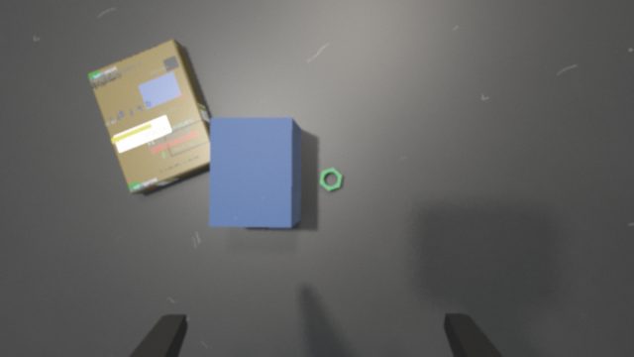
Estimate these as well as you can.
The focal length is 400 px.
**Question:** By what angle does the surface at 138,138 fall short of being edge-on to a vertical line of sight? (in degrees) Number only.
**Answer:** 90

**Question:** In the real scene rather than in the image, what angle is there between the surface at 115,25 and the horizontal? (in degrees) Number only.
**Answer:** 0

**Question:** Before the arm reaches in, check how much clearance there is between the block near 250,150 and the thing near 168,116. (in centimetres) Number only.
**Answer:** 0.4

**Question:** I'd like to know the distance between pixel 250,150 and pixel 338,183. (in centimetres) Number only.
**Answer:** 4.8

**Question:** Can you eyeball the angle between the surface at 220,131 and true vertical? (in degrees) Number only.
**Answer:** 90

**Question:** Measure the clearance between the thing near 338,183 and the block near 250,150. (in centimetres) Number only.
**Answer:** 0.9

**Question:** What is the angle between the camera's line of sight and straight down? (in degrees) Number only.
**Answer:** 4

